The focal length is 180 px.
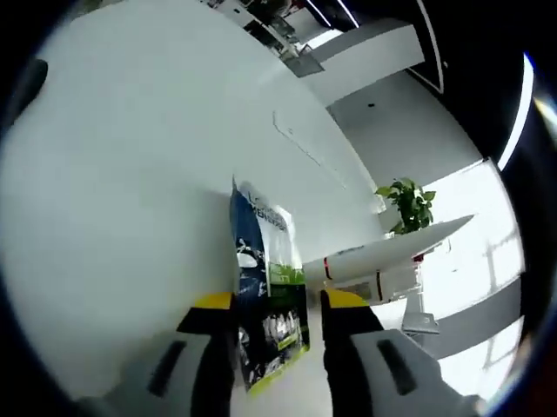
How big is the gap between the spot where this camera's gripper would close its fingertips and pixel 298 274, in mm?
64

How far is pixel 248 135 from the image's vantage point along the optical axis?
22.4cm

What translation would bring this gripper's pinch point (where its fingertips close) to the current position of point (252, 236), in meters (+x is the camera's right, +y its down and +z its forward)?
(-0.020, -0.029, 0.016)

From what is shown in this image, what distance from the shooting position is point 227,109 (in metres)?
0.208

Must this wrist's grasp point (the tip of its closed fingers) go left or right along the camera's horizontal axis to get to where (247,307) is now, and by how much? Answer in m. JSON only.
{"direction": "left", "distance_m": 0.020}

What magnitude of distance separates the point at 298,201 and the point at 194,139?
16.6 centimetres

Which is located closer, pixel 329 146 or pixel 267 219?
pixel 267 219

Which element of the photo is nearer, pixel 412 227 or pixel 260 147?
pixel 260 147

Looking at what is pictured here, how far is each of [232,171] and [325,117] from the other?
2.312 ft

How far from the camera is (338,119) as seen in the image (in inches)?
115.14

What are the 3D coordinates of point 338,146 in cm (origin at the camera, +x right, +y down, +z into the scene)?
(22.2, -24.7, 67.0)

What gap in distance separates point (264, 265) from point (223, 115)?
180mm

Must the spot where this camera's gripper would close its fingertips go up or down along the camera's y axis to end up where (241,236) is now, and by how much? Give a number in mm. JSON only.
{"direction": "up", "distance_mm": 30}

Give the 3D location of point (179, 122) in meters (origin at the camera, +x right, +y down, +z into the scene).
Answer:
(-0.098, -0.084, 0.143)

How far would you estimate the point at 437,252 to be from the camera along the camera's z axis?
5.270 feet

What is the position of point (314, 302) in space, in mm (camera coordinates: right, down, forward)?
(40, 114, 201)

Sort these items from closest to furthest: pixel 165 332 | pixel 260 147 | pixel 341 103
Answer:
pixel 165 332
pixel 260 147
pixel 341 103

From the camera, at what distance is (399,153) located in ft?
7.127

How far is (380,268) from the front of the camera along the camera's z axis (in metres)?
0.134

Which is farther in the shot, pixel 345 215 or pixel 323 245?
pixel 345 215

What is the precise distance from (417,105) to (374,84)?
979 millimetres

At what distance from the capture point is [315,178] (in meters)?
0.352

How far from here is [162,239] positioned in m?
0.104

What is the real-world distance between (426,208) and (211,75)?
3.528 ft

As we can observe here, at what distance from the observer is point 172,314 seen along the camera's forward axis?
0.291 feet

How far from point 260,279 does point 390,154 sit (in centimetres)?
280.2

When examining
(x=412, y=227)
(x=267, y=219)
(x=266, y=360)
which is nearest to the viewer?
(x=266, y=360)
